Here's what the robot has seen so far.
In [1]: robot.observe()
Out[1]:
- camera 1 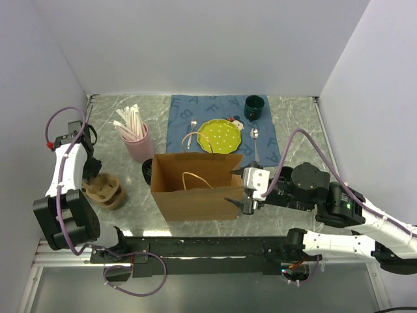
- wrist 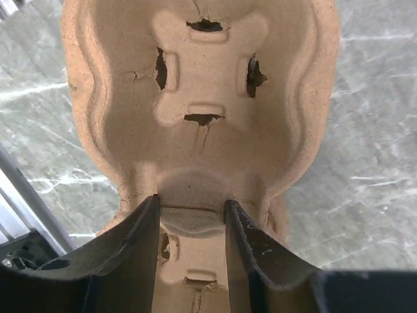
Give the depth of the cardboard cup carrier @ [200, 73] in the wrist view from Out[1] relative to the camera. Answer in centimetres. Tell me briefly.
Estimated at 15.6 centimetres.
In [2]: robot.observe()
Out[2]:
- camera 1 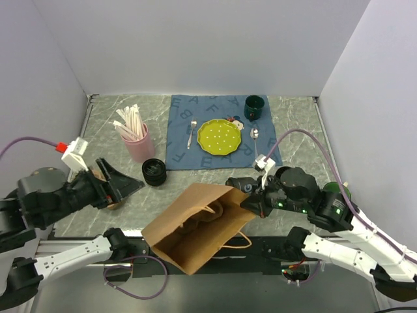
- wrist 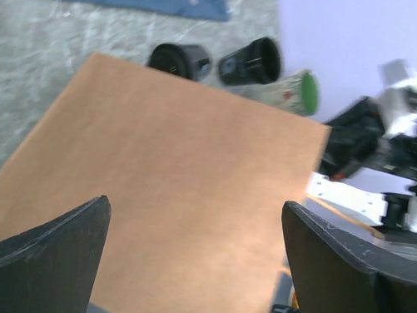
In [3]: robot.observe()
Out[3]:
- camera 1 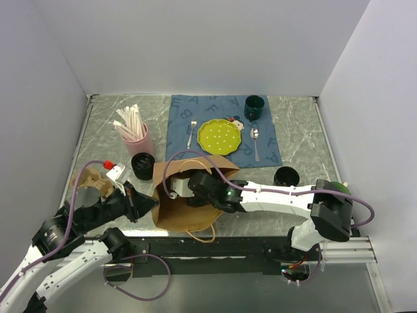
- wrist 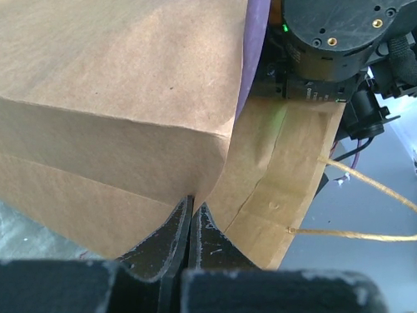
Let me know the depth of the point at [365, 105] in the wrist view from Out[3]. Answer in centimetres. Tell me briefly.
48.9 centimetres, roughly.
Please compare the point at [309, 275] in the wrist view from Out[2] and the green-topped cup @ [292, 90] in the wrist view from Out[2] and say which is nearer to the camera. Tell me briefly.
Closer: the point at [309, 275] in the wrist view from Out[2]
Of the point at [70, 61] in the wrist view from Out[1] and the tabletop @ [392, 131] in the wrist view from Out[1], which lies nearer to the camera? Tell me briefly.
The point at [70, 61] in the wrist view from Out[1], I think.
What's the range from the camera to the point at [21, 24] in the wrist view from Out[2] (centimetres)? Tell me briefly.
About 43.0 centimetres from the camera.
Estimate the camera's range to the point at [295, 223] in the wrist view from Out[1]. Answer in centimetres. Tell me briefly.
26.7 centimetres or so.
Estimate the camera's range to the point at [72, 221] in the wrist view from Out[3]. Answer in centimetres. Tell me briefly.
Looks like 22.3 centimetres.
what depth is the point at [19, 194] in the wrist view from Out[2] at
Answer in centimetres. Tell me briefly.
33.6 centimetres, roughly.
